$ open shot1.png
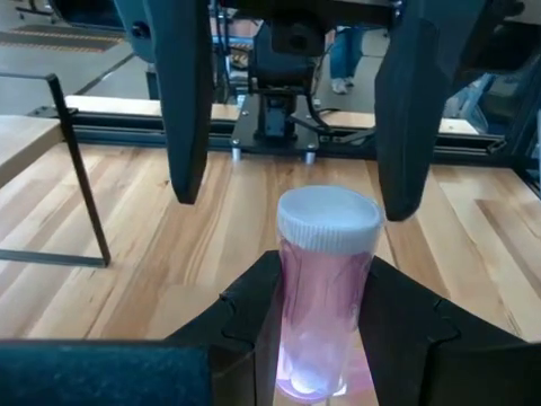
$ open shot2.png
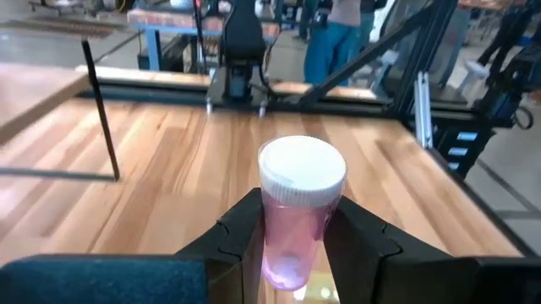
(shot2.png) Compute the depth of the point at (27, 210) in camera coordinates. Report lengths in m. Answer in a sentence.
Along the camera's viewing axis, the point at (27, 210) is 0.305 m out.
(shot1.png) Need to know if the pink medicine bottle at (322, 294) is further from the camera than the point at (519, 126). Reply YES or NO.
NO
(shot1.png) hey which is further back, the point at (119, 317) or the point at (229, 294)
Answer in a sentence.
Comparing the point at (119, 317) with the point at (229, 294), the object at greater depth is the point at (119, 317).
